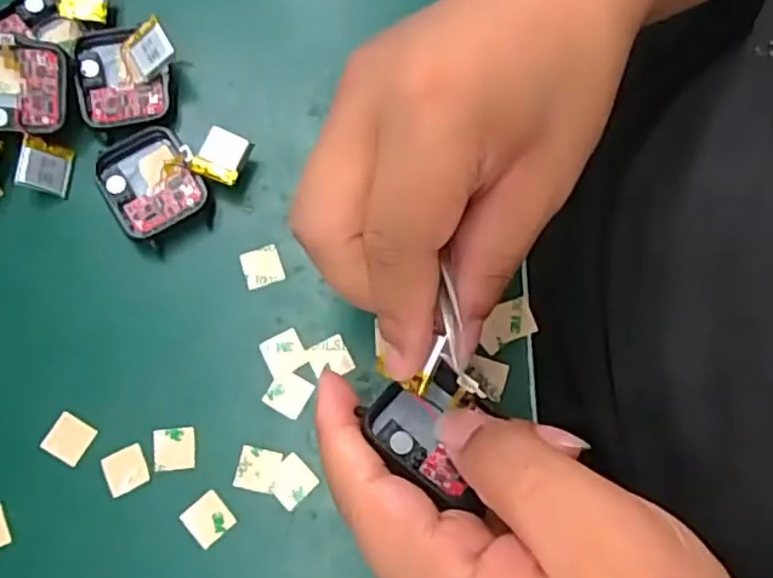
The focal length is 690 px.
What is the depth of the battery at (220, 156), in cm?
27.8
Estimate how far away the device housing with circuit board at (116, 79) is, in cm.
29.3
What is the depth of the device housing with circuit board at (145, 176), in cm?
28.3
